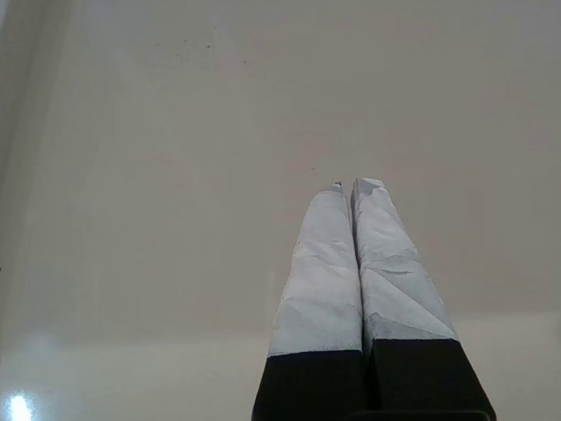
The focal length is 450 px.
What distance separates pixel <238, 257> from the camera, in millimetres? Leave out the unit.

220

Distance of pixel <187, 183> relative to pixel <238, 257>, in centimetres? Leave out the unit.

5.3

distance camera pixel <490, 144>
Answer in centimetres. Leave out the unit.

22.7

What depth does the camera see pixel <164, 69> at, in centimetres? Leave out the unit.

27.6

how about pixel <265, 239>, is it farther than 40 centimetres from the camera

no

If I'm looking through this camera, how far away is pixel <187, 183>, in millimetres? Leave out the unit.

242

